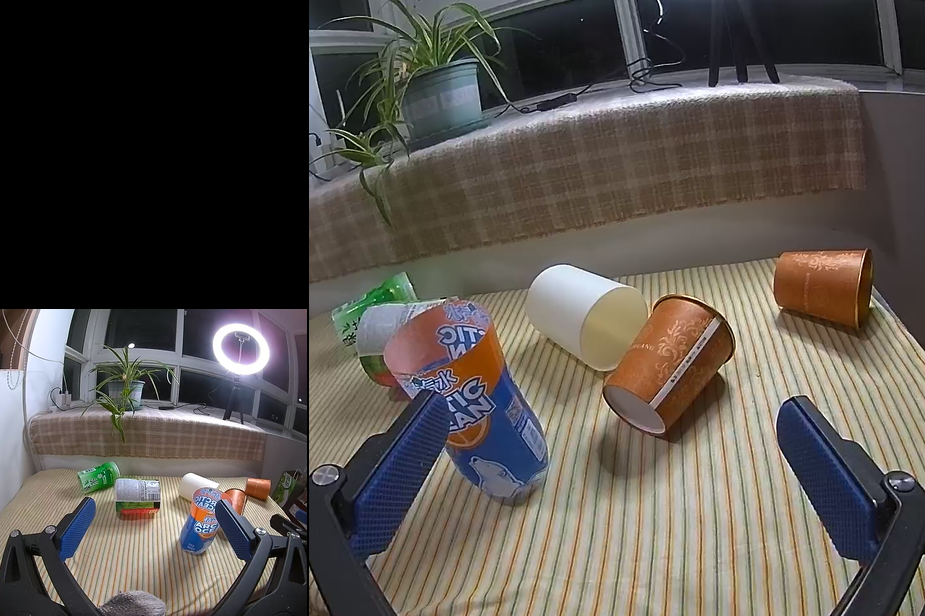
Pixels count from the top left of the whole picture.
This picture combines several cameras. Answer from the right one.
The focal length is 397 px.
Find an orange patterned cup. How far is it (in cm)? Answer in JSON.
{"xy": [668, 365], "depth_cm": 25.1}
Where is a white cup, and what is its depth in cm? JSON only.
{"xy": [585, 313], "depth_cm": 29.9}
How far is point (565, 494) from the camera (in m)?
0.23
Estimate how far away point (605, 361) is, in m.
0.32
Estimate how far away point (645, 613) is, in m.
0.15
